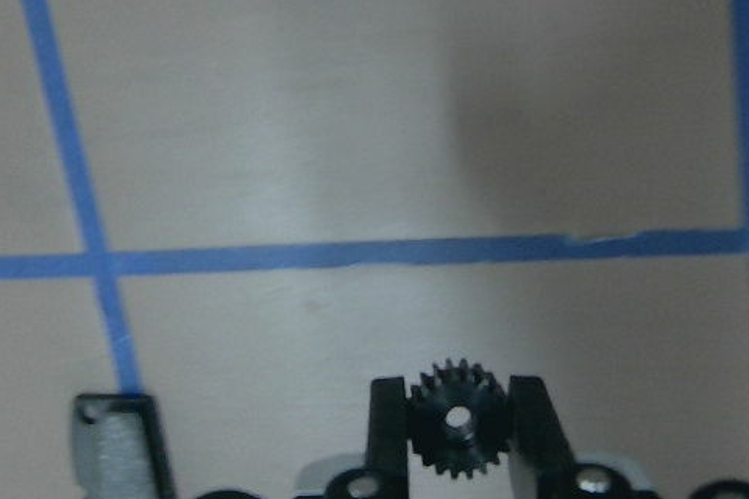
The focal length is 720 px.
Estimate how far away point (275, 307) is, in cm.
27.2
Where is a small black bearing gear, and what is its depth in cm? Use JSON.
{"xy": [456, 409], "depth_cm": 15.0}
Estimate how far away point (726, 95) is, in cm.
23.4
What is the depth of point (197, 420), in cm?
28.8
